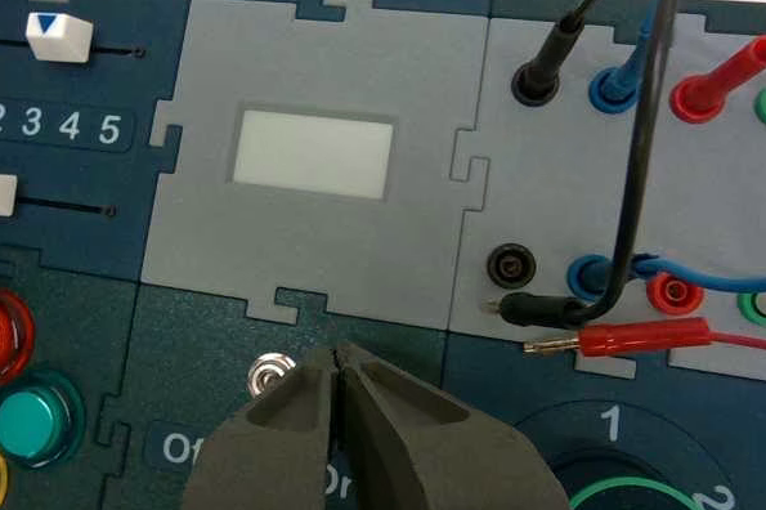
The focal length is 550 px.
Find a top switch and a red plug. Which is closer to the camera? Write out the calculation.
Top switch: at (58, 34), depth ≈ 17.5 cm
Red plug: at (698, 95), depth ≈ 15.2 cm
Comparison: 15.2 < 17.5
Answer: red plug
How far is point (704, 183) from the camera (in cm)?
15.7
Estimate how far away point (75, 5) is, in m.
0.193
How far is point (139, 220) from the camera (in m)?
0.181
